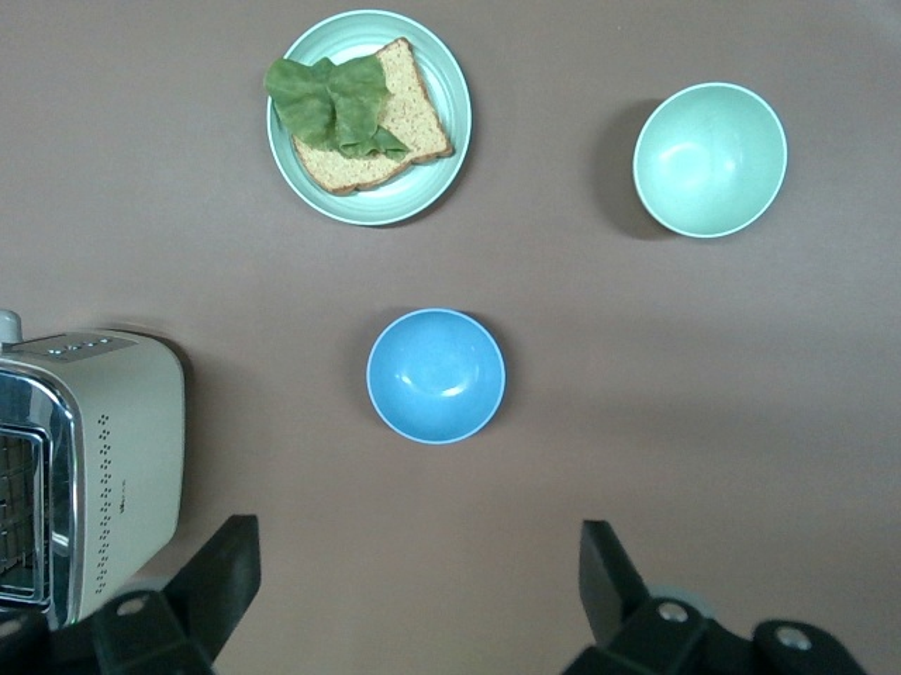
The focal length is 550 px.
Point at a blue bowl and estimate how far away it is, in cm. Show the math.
Position in the image: (437, 376)
Endpoints: (366, 376), (504, 376)
Span in the image = 504 - 366 = 138 px
True span: about 13.9 cm
Depth = focal length * true span / span in the image = 550 * 13.9 / 138 = 55.4 cm
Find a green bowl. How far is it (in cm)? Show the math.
Position in the image: (711, 148)
Endpoints: (710, 83), (710, 236)
Span in the image = 236 - 83 = 153 px
True span: about 13.5 cm
Depth = focal length * true span / span in the image = 550 * 13.5 / 153 = 48.5 cm
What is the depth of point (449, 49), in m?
0.534
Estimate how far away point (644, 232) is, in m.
0.551
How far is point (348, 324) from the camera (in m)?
0.585
